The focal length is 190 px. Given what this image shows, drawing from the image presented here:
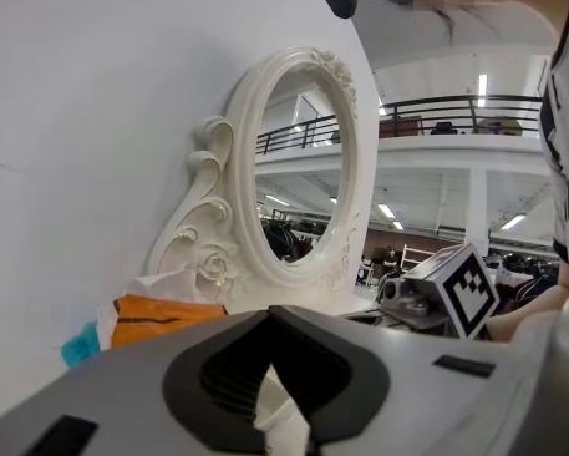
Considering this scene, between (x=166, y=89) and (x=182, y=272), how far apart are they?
0.274m

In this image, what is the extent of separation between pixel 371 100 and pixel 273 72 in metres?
0.834

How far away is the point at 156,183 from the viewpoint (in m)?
0.232

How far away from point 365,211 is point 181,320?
83.1cm

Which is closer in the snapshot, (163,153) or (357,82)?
(163,153)

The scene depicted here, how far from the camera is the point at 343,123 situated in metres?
0.606

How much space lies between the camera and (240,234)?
1.047ft

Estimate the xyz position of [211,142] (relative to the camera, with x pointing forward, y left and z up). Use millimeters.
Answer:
(262, 112, 135)

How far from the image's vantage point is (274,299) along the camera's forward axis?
420mm

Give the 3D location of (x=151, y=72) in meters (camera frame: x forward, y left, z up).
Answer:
(0.186, 0.191, 0.235)

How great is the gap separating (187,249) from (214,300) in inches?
4.25

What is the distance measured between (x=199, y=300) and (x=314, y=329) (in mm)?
189

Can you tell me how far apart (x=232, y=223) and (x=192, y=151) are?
0.137 metres

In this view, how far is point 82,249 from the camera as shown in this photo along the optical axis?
164 mm

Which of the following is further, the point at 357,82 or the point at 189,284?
the point at 357,82

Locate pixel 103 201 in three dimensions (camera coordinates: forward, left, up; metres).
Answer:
(0.180, 0.238, 0.035)

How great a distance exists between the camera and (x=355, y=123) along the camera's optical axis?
0.600 m

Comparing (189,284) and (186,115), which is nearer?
(189,284)

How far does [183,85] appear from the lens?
228mm

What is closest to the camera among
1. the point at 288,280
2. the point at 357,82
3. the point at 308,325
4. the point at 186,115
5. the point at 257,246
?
the point at 308,325

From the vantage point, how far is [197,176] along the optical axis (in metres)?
0.265

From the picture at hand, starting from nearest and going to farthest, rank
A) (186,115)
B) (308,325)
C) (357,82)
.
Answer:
(308,325) → (186,115) → (357,82)

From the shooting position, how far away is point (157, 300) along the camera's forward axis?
16.2cm
